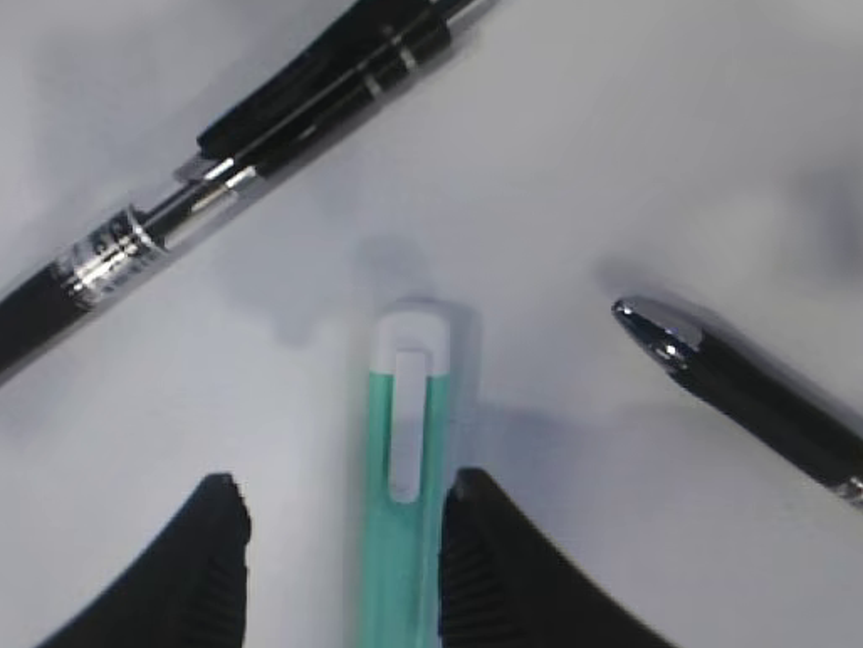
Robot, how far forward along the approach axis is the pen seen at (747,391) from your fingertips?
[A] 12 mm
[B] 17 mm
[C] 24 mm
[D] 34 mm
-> D
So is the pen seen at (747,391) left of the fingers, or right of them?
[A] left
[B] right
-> B
